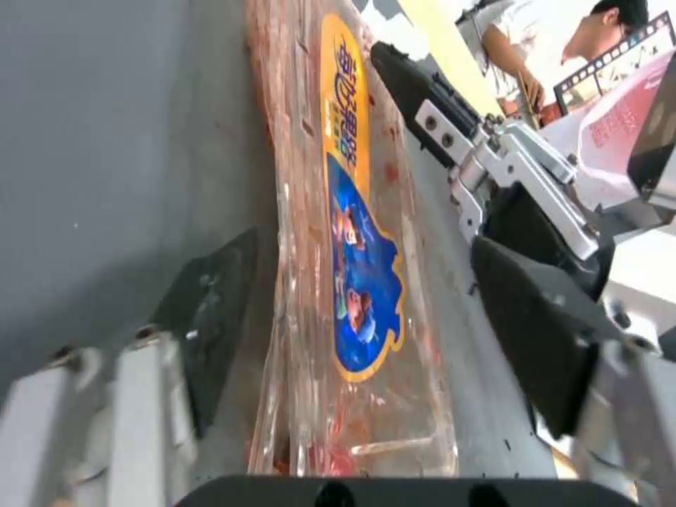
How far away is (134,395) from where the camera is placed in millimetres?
68

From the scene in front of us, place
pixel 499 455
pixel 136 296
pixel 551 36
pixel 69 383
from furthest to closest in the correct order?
pixel 551 36, pixel 499 455, pixel 136 296, pixel 69 383

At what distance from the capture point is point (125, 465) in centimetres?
6.0

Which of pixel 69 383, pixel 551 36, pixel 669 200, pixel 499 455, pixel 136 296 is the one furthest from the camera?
pixel 551 36

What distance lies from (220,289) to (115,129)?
54 millimetres

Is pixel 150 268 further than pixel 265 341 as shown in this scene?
No

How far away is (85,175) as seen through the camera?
9.7 cm

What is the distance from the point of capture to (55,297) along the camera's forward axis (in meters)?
0.085

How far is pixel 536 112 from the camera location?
5.133ft

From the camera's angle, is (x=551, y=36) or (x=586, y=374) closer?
(x=586, y=374)

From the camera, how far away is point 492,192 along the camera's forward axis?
5.74 inches

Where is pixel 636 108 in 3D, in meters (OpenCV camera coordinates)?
(0.259, -0.094, 0.293)

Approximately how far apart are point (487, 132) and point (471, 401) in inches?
6.23

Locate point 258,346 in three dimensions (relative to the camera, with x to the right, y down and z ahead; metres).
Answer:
(-0.030, 0.026, 0.125)

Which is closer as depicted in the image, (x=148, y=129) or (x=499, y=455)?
(x=148, y=129)

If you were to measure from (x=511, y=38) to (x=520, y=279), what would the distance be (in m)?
1.973

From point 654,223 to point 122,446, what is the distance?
176 millimetres

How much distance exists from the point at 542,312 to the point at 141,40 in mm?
149

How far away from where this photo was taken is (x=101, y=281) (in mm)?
93

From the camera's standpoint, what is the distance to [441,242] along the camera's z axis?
0.950ft

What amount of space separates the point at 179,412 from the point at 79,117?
7.6 cm

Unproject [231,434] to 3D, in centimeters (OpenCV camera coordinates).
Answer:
(-3.5, 4.4, 10.9)

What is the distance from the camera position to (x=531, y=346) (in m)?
0.098
